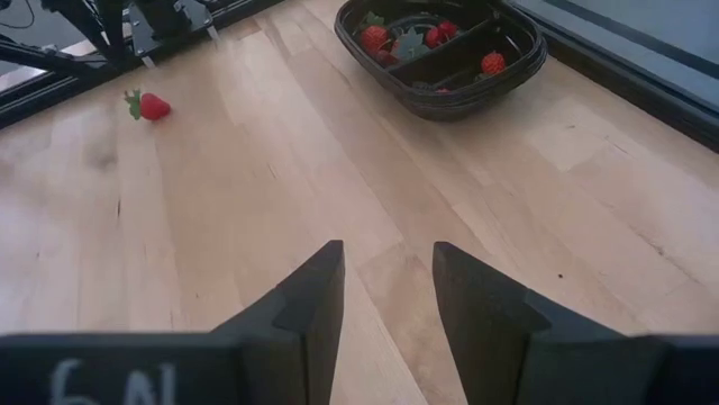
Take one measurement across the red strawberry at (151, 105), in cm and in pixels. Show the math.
True size ≈ 5.4 cm
Edge pixels: (130, 104), (170, 107)
Apparent size = √((170 − 130)² + (107 − 104)²) = 40 px
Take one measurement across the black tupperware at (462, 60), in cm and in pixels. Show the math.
True size ≈ 17.3 cm
Edge pixels: (357, 60), (544, 60)
Apparent size = 544 − 357 = 187 px
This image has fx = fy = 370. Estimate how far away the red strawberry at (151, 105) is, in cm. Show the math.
Distance = focal length × true size ÷ apparent size = 370 × 5.4 ÷ 40 = 50.0 cm
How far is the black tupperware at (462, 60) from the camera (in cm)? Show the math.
Distance = focal length × true size ÷ apparent size = 370 × 17.3 ÷ 187 = 34.2 cm
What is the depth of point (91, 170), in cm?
43.8
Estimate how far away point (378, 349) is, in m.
0.25
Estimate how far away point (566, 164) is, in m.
0.30
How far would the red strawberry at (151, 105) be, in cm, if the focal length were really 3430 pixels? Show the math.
Distance = focal length × true size ÷ apparent size = 3430 × 5.4 ÷ 40 = 463.1 cm
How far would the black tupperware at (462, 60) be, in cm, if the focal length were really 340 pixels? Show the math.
Distance = focal length × true size ÷ apparent size = 340 × 17.3 ÷ 187 = 31.5 cm
